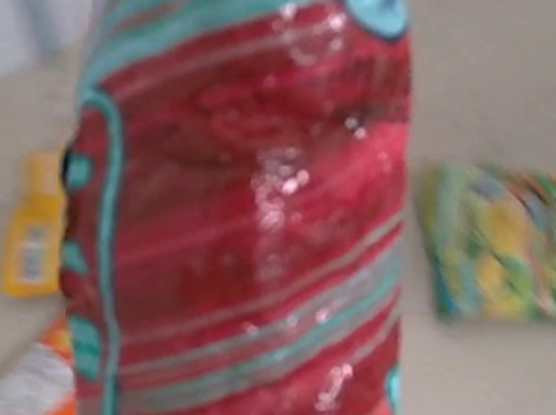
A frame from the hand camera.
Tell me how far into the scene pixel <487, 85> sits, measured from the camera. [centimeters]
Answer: 66.1cm
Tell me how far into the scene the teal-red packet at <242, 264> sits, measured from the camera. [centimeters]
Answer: 5.8cm
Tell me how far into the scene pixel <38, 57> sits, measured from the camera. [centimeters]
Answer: 63.8cm
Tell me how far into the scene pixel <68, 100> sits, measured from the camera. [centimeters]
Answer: 61.6cm
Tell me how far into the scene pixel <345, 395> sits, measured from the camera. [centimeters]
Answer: 6.1cm
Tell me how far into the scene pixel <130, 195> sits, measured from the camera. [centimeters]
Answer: 6.3cm
